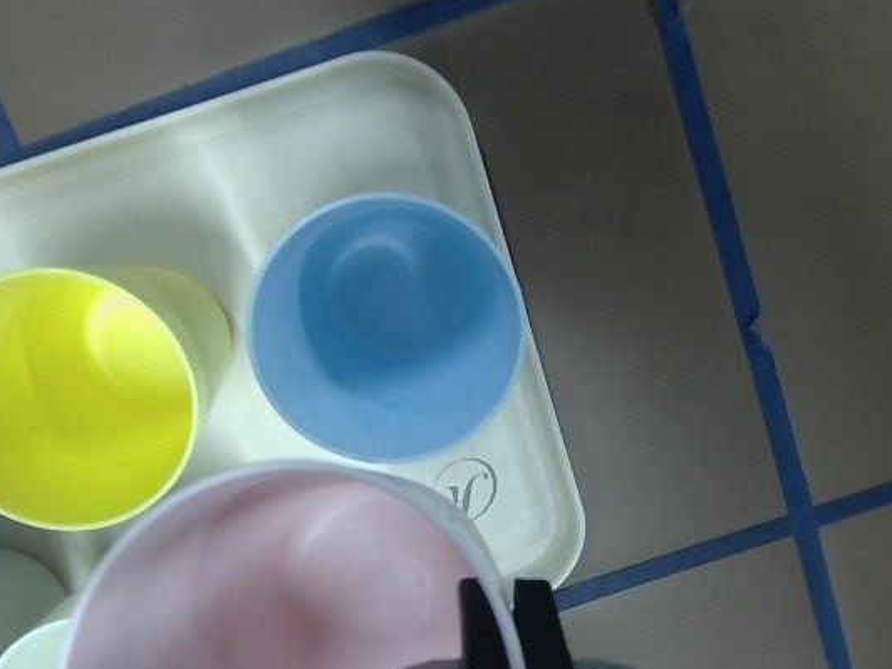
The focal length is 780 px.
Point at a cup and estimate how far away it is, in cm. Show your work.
Location: (384, 327)
Edge pixels: (291, 423), (481, 234)
Size in pixels = √((481 − 291)² + (423 − 234)²) = 268 px
Physical size ≈ 9.4 cm
Distance from the camera = focal length × physical size ÷ size in pixels = 780 × 9.4 ÷ 268 = 27.4 cm
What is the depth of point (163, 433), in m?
0.27
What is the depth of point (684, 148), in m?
0.28
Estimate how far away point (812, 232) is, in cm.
28.8
